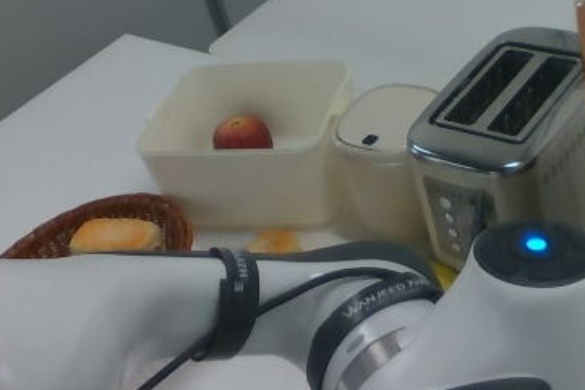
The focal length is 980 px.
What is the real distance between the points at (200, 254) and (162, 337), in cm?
5.3
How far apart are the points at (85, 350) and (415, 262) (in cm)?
24.2
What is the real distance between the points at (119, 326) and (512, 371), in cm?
20.2
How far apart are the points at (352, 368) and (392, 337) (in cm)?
2.8
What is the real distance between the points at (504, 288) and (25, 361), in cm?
23.6
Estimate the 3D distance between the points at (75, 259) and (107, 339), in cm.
6.4
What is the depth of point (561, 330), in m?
0.510
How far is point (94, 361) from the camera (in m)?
0.441
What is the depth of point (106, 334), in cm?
45.4
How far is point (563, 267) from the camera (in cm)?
51.5
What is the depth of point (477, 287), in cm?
52.1
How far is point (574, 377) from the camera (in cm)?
52.2
